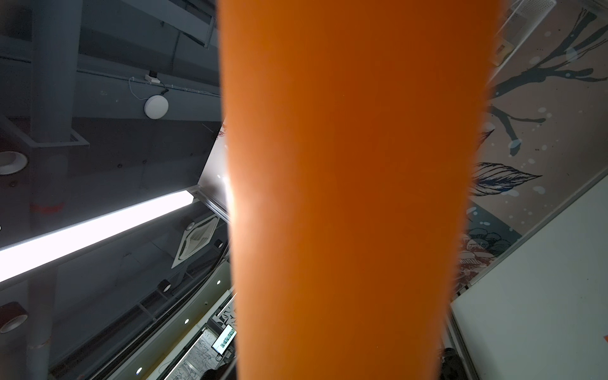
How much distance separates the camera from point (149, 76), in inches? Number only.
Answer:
79.5
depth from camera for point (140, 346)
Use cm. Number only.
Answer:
309.3
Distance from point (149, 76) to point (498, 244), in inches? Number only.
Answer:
107.2
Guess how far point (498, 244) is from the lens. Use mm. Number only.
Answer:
623
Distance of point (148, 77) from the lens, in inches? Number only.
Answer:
78.8
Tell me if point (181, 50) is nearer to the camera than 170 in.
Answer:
yes
